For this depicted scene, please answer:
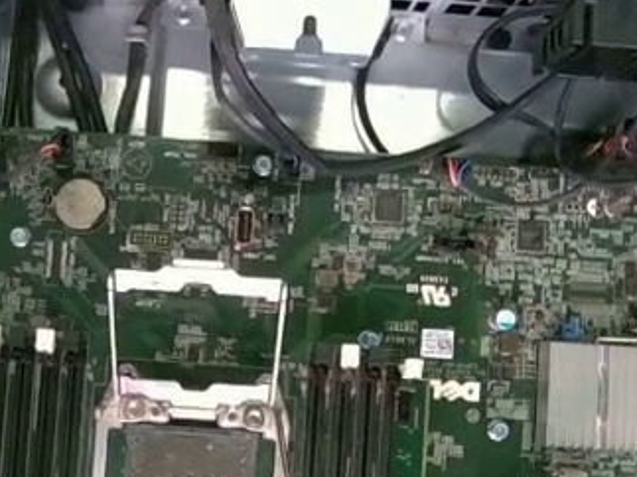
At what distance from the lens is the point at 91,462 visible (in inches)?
11.47

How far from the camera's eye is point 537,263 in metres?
0.327

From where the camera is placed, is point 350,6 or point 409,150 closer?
point 350,6

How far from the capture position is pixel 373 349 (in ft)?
0.971

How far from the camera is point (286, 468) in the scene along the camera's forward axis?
0.984 feet

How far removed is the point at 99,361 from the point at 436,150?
0.156 meters

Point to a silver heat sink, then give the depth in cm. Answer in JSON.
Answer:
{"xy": [596, 393], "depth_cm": 31.2}

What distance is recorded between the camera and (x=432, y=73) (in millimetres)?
346

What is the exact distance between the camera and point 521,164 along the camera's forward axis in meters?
0.335

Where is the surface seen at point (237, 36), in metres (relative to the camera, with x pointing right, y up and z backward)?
(-0.025, 0.062, -0.245)

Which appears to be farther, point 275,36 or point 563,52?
point 563,52

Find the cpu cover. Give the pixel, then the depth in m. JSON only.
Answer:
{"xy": [198, 314], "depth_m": 0.306}

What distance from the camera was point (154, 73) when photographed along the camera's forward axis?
33.1 cm

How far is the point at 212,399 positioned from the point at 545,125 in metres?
0.170

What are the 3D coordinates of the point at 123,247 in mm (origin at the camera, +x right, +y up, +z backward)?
(-78, -3, -306)

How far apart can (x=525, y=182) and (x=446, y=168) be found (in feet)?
0.127

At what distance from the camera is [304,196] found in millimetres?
318

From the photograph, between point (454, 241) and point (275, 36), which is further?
point (454, 241)

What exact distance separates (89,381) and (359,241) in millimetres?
121
